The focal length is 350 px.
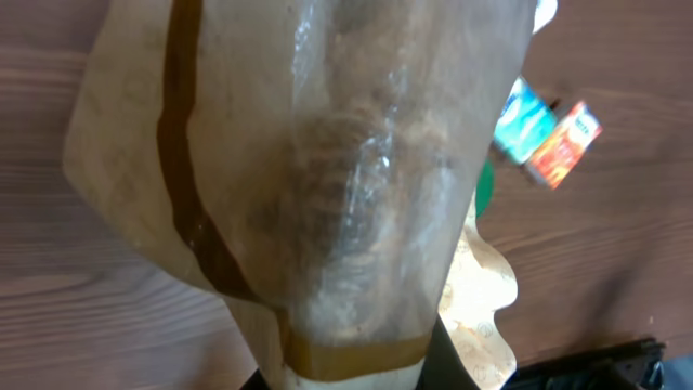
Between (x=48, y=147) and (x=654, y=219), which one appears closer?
(x=48, y=147)

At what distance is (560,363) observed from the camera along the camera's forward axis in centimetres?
50.4

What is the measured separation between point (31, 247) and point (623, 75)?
56.3 cm

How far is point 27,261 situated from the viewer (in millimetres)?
258

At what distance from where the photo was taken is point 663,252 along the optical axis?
0.502 m

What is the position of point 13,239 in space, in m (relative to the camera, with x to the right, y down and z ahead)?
(-0.241, 0.031, 0.251)

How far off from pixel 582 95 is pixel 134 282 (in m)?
0.460

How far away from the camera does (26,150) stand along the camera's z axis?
0.236 m

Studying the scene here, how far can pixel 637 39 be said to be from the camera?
0.361m

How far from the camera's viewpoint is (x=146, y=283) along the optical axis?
11.40 inches

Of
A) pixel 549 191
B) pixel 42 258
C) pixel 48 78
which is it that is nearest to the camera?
pixel 48 78

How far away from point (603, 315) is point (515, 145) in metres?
0.364

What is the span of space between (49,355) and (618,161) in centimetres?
60.3

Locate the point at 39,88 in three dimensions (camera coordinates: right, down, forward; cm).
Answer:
(-20.2, -7.1, 22.8)

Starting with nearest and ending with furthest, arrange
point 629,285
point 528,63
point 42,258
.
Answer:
1. point 42,258
2. point 528,63
3. point 629,285

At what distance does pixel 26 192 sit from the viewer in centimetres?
24.4

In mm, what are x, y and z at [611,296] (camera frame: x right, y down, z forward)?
(377, 144, 499)

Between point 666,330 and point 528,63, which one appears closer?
point 528,63

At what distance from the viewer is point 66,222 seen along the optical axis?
25.7 centimetres

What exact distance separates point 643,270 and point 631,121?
0.241m

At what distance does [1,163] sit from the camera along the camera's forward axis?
0.769 feet

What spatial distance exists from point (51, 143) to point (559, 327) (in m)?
0.598

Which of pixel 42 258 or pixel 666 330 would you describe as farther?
pixel 666 330
